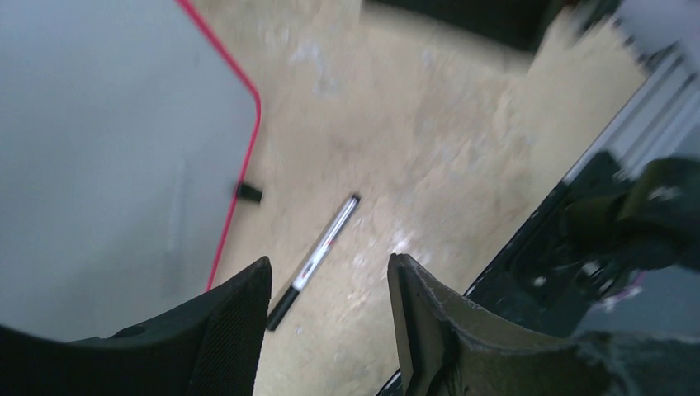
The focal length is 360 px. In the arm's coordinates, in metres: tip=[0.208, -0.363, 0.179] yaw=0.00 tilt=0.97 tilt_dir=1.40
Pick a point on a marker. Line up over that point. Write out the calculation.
Marker: at (317, 255)
Going straight down, the gripper lands at: (297, 248)
Gap right in the image ~ 0.017 m
Gap up in the image ~ -0.005 m
Image right, in the arm's axes = (cos(yaw), sin(yaw)) = (cos(0.00), sin(0.00)) = (1.000, 0.000)
Image up, in the arm's axes = (-sin(yaw), cos(yaw)) = (0.000, 1.000)
Move = gap right * image right + gap up * image up = 0.017 * (1.000, 0.000) + (-0.005) * (0.000, 1.000) = (0.017, -0.005) m
Target = tip + move = (0.208, -0.363) + (0.017, -0.005) = (0.225, -0.368) m
Length of the move = sqrt(0.017**2 + (-0.005)**2) = 0.018 m
Already lined up (within 0.02 m)? 0.018 < 0.02, so yes
